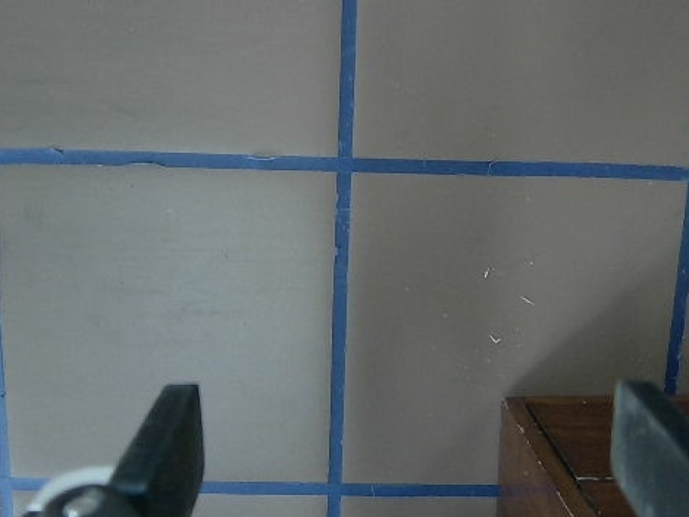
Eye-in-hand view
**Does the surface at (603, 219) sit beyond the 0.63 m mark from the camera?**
no

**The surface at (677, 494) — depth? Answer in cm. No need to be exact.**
It's about 11 cm away.

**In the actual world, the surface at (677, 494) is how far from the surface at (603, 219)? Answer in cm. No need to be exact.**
Roughly 38 cm in a straight line.

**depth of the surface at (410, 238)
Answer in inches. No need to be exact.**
I'd estimate 18 in.

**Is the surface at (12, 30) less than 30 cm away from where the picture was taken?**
no

